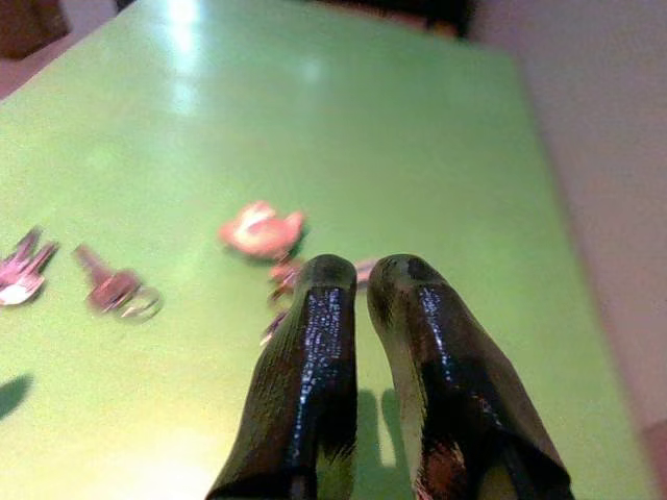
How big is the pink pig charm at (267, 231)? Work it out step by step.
Actual span ≈ 4.2 cm
Edges: (230, 221), (297, 240)
Span in the image = √((297 − 230)² + (240 − 221)²) = 70 px
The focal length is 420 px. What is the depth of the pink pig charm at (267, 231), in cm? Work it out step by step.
Distance = focal length × actual span / span in the image = 420 × 4.2 / 70 = 25.2 cm
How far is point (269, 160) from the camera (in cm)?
32.1
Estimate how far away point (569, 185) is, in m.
0.36
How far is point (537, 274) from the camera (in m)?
0.29
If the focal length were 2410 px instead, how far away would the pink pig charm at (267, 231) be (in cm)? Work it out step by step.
Distance = focal length × actual span / span in the image = 2410 × 4.2 / 70 = 144.6 cm
